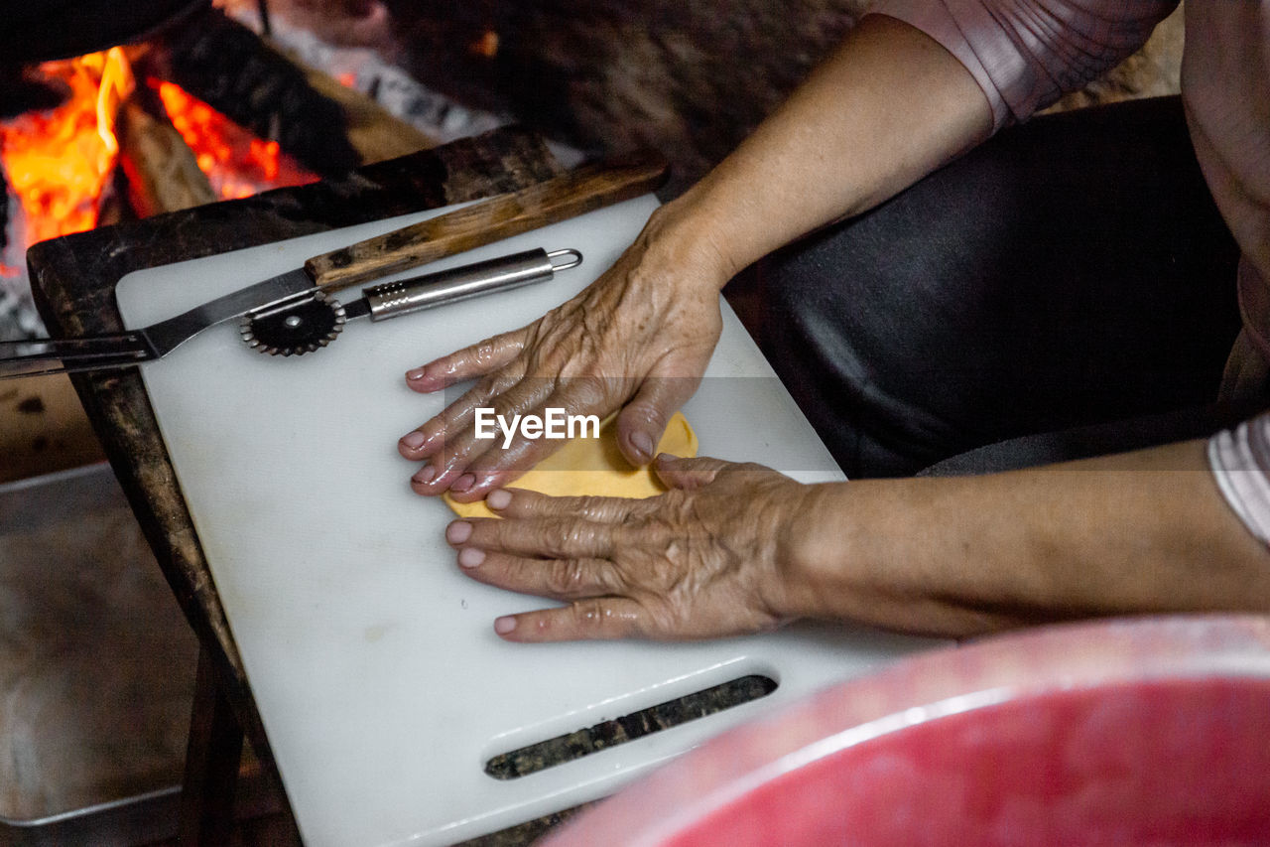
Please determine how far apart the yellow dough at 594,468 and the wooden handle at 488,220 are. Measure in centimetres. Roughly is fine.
roughly 16 centimetres
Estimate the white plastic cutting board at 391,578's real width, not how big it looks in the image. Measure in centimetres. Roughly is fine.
roughly 32 centimetres
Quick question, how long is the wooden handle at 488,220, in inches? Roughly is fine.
roughly 8 inches
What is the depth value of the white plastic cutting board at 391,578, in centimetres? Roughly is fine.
roughly 76 centimetres
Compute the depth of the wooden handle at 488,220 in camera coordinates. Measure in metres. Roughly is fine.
roughly 0.87 metres
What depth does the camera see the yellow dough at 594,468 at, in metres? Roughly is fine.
roughly 0.81 metres
